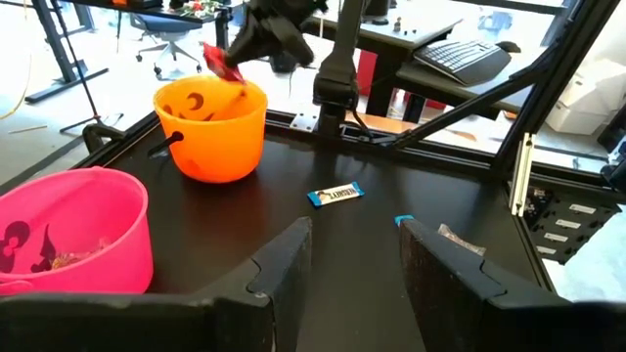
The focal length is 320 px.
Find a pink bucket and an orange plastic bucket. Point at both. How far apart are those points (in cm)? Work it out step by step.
Pink bucket: at (74, 210), depth ≈ 37.4 cm
Orange plastic bucket: at (211, 109), depth ≈ 58.6 cm
Gap in the image plane ≈ 19.2 cm
Depth gap = 58.6 - 37.4 = 21.2 cm
Distance = sqrt(gap in the image plane^2 + depth gap^2) = sqrt(19.2^2 + 21.2^2) = 28.6 cm
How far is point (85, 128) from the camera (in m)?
0.579
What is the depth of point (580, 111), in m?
2.653
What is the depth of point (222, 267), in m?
0.414
